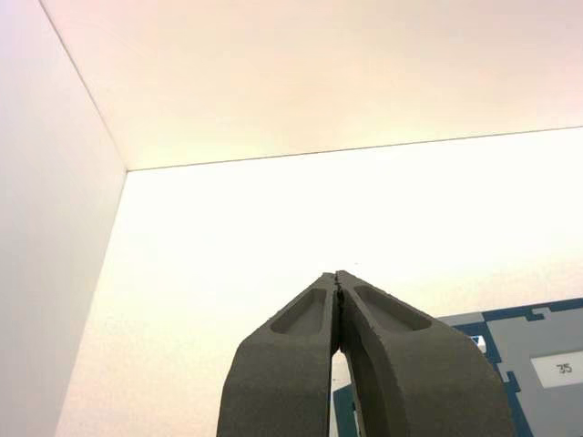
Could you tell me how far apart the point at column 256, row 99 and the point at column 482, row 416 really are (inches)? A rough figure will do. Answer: Approx. 21 inches
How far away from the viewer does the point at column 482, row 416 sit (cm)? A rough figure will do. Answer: Approx. 7 centimetres
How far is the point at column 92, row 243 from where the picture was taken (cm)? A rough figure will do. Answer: Approx. 52 centimetres
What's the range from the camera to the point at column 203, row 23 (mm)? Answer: Approx. 487 millimetres
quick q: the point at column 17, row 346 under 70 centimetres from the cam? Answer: Yes
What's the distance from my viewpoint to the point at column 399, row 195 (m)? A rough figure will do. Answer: Approx. 0.57 metres
